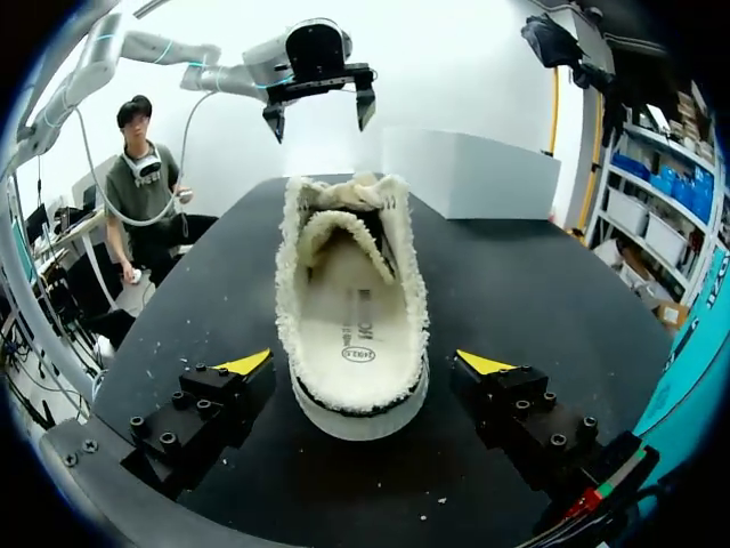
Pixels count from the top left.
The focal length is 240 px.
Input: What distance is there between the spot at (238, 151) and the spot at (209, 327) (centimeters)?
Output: 141.1
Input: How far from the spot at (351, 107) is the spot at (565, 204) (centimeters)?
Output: 184.8
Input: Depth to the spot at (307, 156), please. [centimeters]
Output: 125.4
